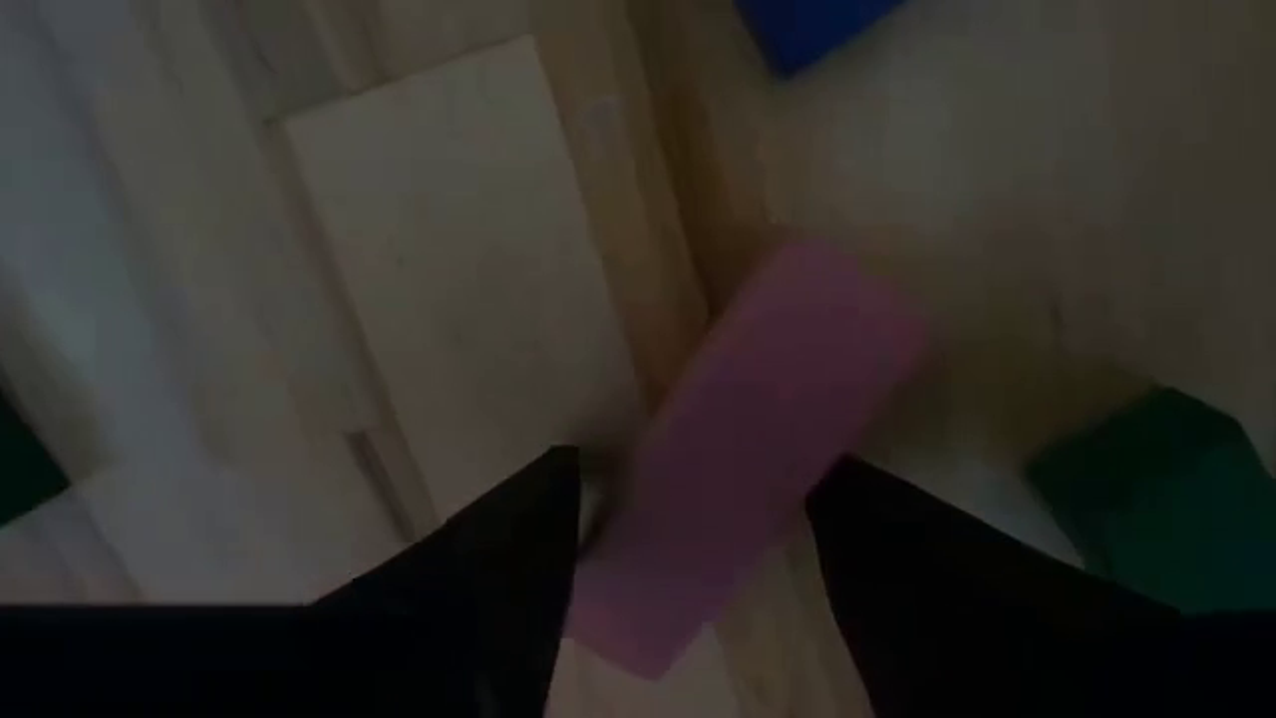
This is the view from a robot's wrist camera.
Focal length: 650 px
Query: Were the wrist camera rolled upside down about its lens axis, would the green block located at <1169, 497> show up to the left or right of the pink block located at <748, 449>?
Result: Left.
Query: With x counting up from the image's left edge, would assigning the green block located at <1169, 497>'s x to the pink block located at <748, 449> by mistake give an x that is too large or too small?
Result: Too large.
